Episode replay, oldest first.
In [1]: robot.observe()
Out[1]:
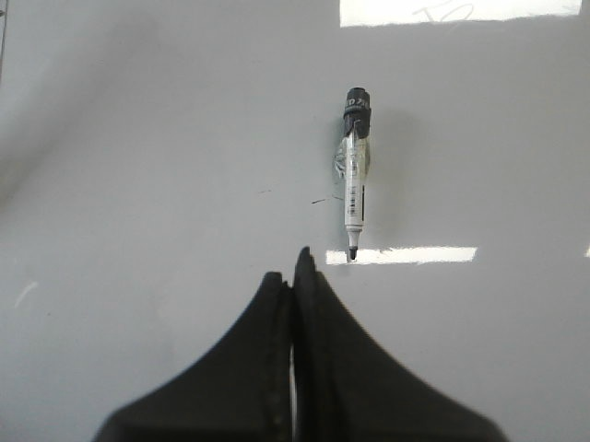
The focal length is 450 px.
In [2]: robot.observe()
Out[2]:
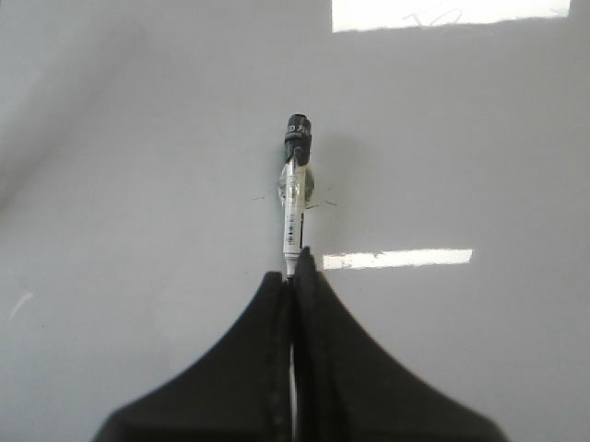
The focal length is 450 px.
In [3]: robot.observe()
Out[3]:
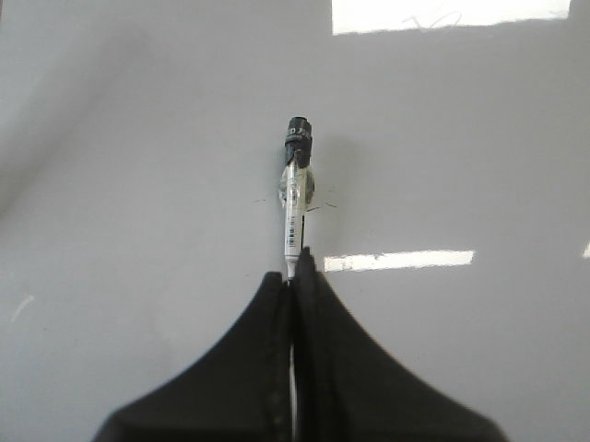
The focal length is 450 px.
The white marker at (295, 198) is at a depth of 0.347 meters.
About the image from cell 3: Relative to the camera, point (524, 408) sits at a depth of 0.340 meters.
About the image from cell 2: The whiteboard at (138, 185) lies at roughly 0.380 meters from the camera.
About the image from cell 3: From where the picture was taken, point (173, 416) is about 0.055 meters away.
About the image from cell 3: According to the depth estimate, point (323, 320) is 0.094 meters from the camera.
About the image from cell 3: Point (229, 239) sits 0.370 meters from the camera.
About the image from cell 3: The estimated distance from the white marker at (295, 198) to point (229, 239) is 0.068 meters.
